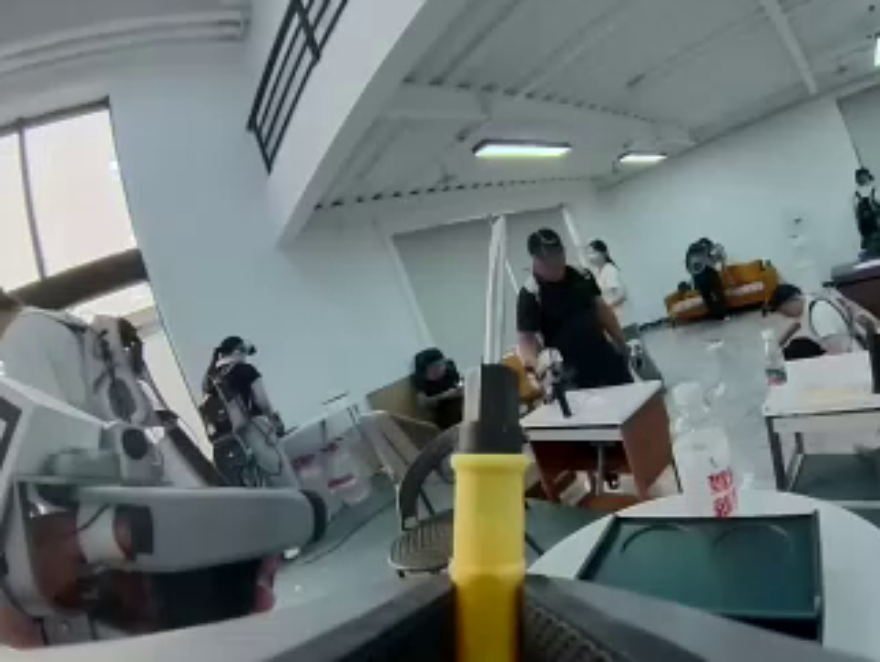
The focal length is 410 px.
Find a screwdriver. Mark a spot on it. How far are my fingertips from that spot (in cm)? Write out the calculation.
Where the fingertips would meet: at (469, 569), depth ≈ 10.7 cm
Screwdriver: at (485, 559), depth ≈ 10.1 cm
Forward = object depth - fingertip depth = 10.1 - 10.7 = -0.6 cm
Right of the fingertips ≈ 0.4 cm
Down from the fingertips ≈ -0.6 cm
Distance = √(forward² + right² + down²) = √((-0.6)² + 0.4² + (-0.6)²) = 0.9 cm
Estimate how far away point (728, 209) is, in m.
5.159
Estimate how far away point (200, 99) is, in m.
2.937
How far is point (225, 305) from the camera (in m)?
3.177
